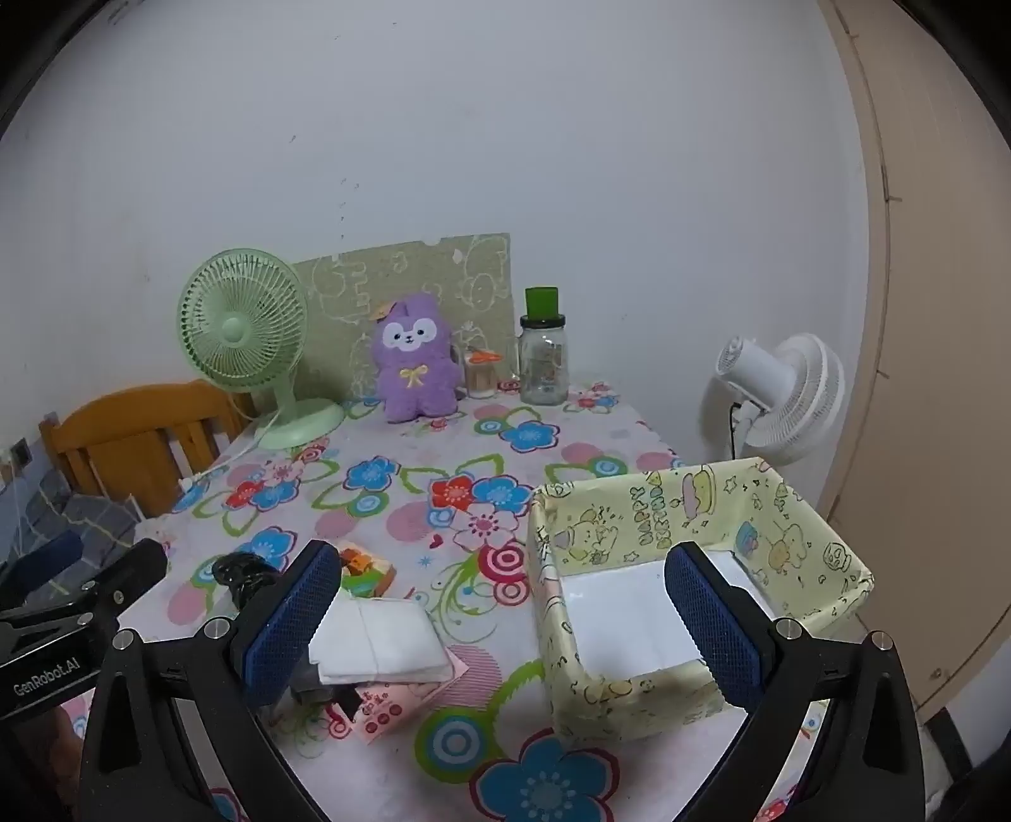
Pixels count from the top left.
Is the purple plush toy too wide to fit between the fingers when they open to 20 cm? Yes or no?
No
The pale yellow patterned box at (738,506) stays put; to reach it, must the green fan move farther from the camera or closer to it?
Closer
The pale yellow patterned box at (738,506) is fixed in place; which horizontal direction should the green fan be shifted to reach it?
Right
